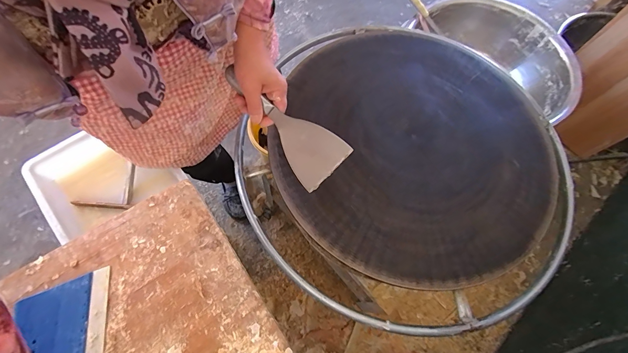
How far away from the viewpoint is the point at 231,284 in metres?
0.50

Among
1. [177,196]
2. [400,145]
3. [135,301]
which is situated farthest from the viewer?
[400,145]

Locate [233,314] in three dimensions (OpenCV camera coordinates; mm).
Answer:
(-130, 222, 481)

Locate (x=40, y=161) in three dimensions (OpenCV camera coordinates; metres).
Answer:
(-0.672, -0.037, 0.735)

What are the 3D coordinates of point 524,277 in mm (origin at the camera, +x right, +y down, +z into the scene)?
(743, 354, 1055)

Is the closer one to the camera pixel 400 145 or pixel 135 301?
pixel 135 301

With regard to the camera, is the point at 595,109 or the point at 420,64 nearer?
the point at 420,64

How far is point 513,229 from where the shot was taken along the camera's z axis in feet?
1.75

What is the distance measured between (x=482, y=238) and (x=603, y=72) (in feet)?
3.11

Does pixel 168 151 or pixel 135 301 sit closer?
pixel 135 301

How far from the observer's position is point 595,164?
1.21 m

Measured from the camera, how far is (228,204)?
109.6 centimetres

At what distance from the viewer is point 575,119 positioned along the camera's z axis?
1211mm

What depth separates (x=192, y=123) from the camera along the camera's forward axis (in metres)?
0.62

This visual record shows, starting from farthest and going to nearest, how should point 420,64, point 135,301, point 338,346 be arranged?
point 338,346
point 420,64
point 135,301

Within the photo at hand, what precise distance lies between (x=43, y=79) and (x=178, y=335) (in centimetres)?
41.2

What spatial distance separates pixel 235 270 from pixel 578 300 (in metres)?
0.98

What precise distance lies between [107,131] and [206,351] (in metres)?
0.42

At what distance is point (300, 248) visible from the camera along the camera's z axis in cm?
107.2

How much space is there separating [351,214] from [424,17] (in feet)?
2.67

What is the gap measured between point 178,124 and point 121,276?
28.6 centimetres

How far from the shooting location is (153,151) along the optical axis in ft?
2.10

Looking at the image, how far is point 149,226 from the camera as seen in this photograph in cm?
53.1
